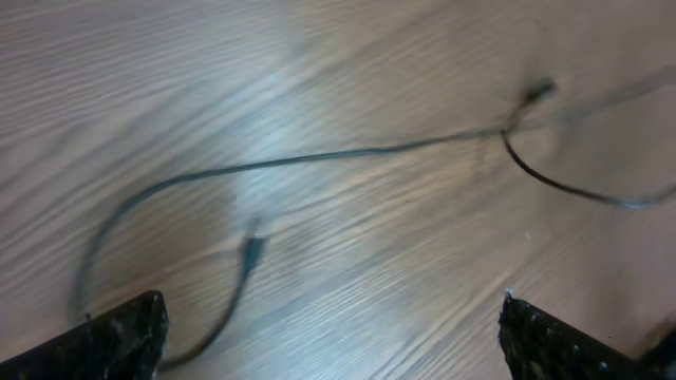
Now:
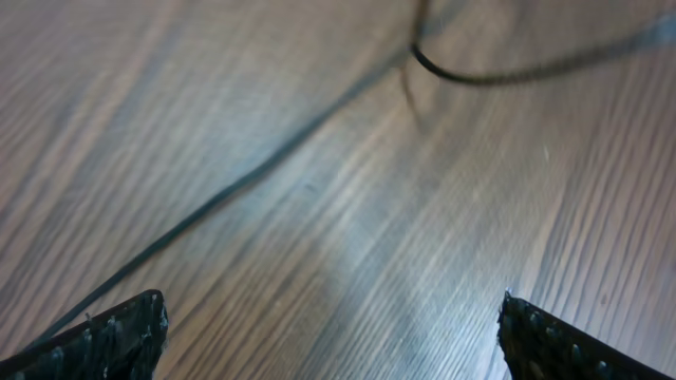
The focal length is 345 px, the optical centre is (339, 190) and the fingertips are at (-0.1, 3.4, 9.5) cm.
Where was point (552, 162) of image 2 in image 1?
[529, 242]
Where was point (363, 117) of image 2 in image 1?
[451, 155]
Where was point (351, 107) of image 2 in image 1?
[449, 144]
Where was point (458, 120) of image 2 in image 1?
[498, 188]
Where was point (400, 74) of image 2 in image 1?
[483, 144]
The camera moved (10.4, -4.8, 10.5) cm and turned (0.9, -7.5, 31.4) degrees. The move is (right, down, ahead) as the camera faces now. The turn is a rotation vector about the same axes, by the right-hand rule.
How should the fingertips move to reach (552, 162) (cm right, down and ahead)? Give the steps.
Same point in image 1: (529, 242)
Lens distortion: small
Corrected for the turn = (529, 242) rotated by (-0.9, 7.5, -31.4) degrees = (592, 123)
Disparity in x = 592 - 552 = 40 px
Pixels from centre = 592 - 339 = 253 px
Depth = (focal length * move right - pixels from centre * move ahead) / disparity = (345 * 10.4 - 253 * 10.5) / 40 = (3588 - 2656.5) / 40 = 931.5 / 40 = 23.3 cm
Right of the camera ~ 14.6 cm
Down from the camera ~ -1.9 cm
From the fingertips = (right, down, depth) - fingertips = (14.6, -1.9, 23.3) - (-0.1, 3.4, 9.5) = (14.7, -5.3, 13.8) cm
Between the fingers? no
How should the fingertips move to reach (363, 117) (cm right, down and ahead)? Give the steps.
Same point in image 1: (451, 155)
Lens distortion: small
Corrected for the turn = (451, 155) rotated by (-0.9, 7.5, -31.4) degrees = (465, 91)
Disparity in x = 465 - 363 = 102 px
Pixels from centre = 465 - 339 = 126 px
Depth = (focal length * move right - pixels from centre * move ahead) / disparity = (345 * 10.4 - 126 * 10.5) / 102 = (3588 - 1323) / 102 = 2265 / 102 = 22.2 cm
Right of the camera = (x - centre x) * depth / focal length = (363 - 339) * 22.2 / 345 = 1.5 cm
Down from the camera = (y - centre y) * depth / focal length = (117 - 190) * 22.2 / 345 = -4.7 cm
From the fingertips = (right, down, depth) - fingertips = (1.5, -4.7, 22.2) - (-0.1, 3.4, 9.5) = (1.6, -8.1, 12.7) cm
Between the fingers? no
